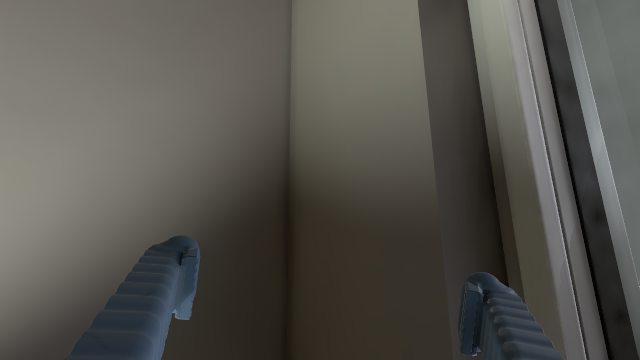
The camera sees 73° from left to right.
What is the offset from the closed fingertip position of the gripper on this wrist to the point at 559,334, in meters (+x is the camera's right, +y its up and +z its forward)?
(0.198, -0.058, 0.078)

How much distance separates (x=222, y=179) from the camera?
0.89m

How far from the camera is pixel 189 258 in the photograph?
256 mm

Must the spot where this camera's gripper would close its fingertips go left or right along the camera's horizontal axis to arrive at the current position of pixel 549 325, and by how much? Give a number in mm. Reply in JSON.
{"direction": "right", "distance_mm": 198}

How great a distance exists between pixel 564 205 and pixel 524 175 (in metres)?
0.05

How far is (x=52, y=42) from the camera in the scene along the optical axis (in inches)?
32.87

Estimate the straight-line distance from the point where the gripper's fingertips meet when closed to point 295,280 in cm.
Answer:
56.4

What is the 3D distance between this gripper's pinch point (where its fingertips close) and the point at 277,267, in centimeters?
60.4

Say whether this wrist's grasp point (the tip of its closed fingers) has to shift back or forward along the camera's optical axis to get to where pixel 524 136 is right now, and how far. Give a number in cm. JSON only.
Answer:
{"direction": "forward", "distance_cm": 13.8}

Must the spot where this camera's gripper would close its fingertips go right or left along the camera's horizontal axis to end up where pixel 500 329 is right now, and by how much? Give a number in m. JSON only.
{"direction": "right", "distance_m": 0.076}

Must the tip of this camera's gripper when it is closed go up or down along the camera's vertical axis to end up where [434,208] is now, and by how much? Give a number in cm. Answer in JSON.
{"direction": "up", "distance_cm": 4.2}

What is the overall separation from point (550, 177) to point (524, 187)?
2.6 centimetres

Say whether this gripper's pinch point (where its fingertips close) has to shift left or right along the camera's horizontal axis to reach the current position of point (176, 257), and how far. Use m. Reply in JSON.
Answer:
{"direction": "left", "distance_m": 0.092}

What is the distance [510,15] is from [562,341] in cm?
33.4

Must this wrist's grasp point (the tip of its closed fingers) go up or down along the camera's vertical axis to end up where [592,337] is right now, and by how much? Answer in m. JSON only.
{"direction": "down", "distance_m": 0.059}

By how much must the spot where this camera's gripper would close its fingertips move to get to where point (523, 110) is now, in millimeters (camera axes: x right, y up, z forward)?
(199, 143, 145)

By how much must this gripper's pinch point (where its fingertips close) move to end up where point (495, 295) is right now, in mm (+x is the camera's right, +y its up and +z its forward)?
(99, 5, -35)

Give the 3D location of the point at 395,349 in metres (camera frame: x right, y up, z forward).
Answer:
(0.090, -0.201, 0.518)

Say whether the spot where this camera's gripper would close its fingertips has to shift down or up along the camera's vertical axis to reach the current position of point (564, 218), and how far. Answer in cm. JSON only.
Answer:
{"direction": "up", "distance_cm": 3.8}

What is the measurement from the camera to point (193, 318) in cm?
78.9
